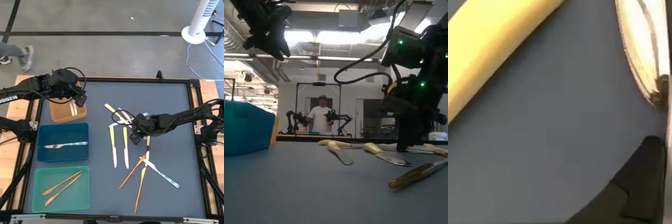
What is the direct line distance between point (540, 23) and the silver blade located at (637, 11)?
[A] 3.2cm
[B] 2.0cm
[A]
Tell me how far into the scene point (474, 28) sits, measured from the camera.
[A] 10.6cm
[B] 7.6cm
[A]
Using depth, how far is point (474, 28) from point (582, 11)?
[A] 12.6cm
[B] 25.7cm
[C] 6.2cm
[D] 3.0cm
[D]
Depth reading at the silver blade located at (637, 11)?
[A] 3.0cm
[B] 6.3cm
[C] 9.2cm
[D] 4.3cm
[C]
